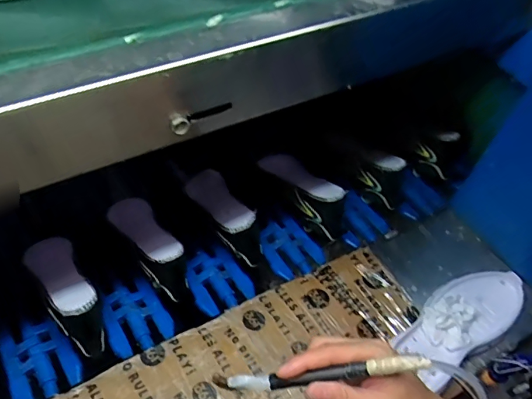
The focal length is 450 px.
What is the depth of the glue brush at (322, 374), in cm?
38.4
